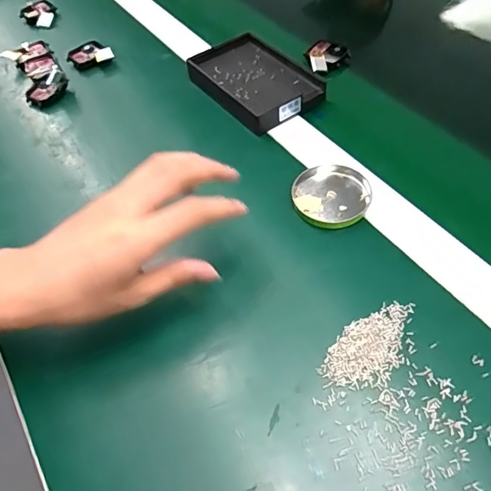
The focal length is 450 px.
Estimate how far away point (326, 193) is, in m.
0.385
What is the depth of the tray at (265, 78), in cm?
48.4
